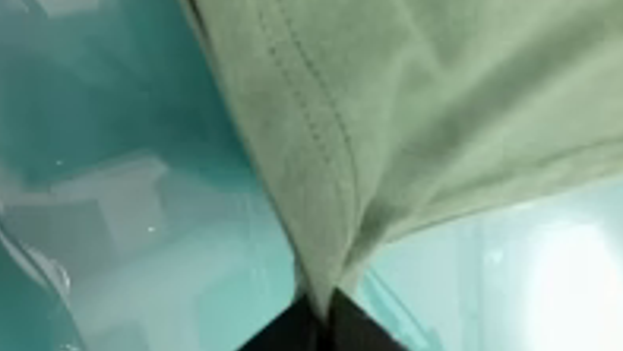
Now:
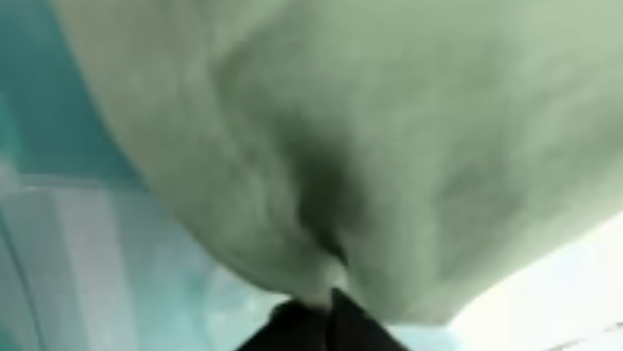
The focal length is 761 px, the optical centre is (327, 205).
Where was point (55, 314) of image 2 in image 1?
out of view
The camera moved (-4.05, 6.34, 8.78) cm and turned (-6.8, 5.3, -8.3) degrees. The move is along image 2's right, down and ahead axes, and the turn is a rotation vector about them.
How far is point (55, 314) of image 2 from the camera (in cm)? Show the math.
Match in image 1: out of view, so can't triangulate
Estimated depth ≈ 19.8 cm
